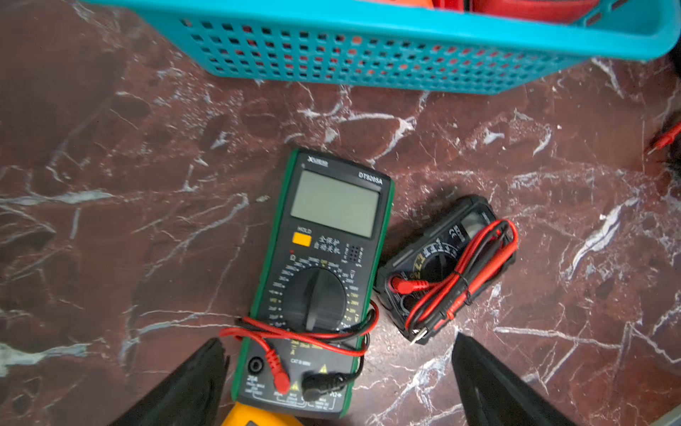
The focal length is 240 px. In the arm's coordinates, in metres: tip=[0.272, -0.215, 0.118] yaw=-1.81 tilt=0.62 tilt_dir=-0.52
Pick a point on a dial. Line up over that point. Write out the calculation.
Dial: at (315, 291)
Where the gripper would land: (320, 303)
Gap right in the image ≈ -0.003 m
Gap up in the image ≈ 0.008 m
Image right, in the arm's axes = (cos(yaw), sin(yaw)) = (cos(-1.81), sin(-1.81)) = (-0.237, -0.972)
Image up, in the arm's axes = (-sin(yaw), cos(yaw)) = (0.972, -0.237)
Move = gap right · image right + gap up · image up = -0.003 · (-0.237, -0.972) + 0.008 · (0.972, -0.237) = (0.008, 0.001) m
Goal = tip + move = (0.272, -0.215) + (0.008, 0.001) = (0.280, -0.214) m
Length of the move = √(0.008² + 0.001²) = 0.008 m
Lined up before the move (within 0.02 m)? 0.008 < 0.02, so yes
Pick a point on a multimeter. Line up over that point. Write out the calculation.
Multimeter: at (330, 227)
Where the gripper would land: (320, 303)
Gap right in the image ≈ 0.008 m
Gap up in the image ≈ 0.050 m
Image right, in the arm's axes = (cos(yaw), sin(yaw)) = (cos(-1.81), sin(-1.81)) = (-0.237, -0.972)
Image up, in the arm's axes = (-sin(yaw), cos(yaw)) = (0.972, -0.237)
Move = gap right · image right + gap up · image up = 0.008 · (-0.237, -0.972) + 0.050 · (0.972, -0.237) = (0.047, -0.020) m
Goal = tip + move = (0.272, -0.215) + (0.047, -0.020) = (0.319, -0.235) m
Length of the move = √(0.047² + (-0.020)²) = 0.051 m
Lined up before the move (within 0.02 m)? 0.051 ≥ 0.02, so no
